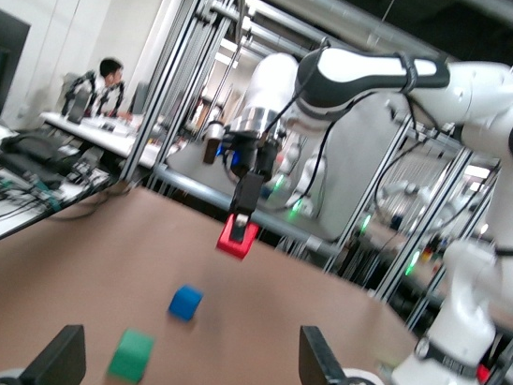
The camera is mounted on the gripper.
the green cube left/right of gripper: left
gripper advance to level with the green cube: 34 cm
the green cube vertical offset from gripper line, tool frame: down 19 cm
